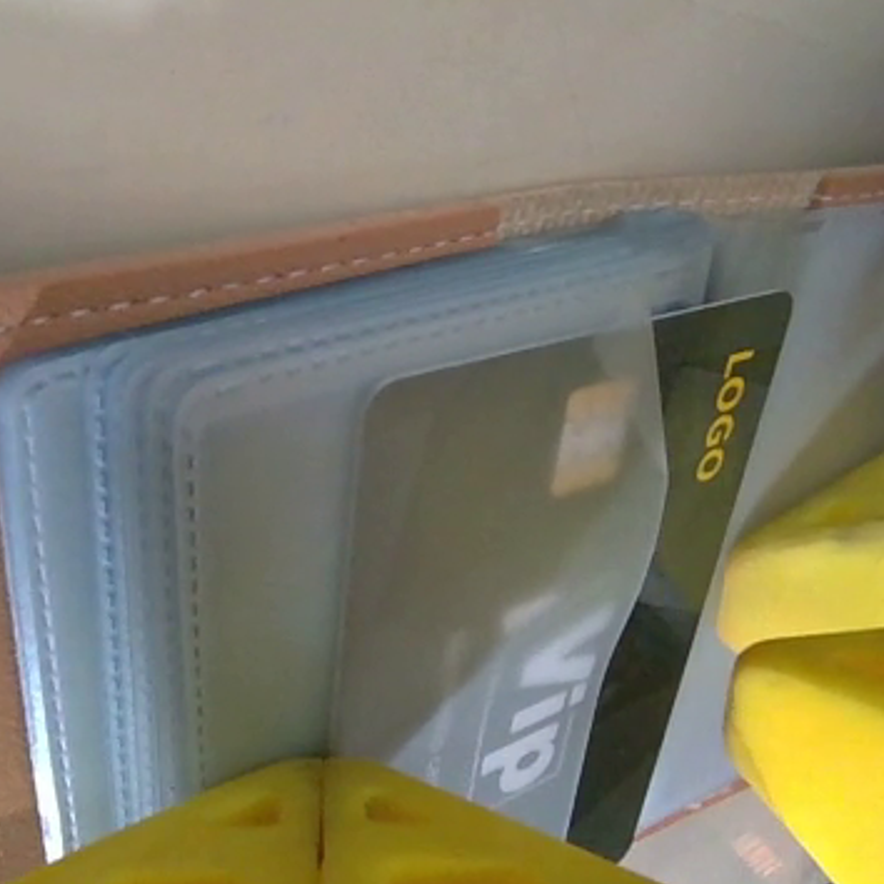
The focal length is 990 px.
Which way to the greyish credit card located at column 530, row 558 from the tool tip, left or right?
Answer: Right.
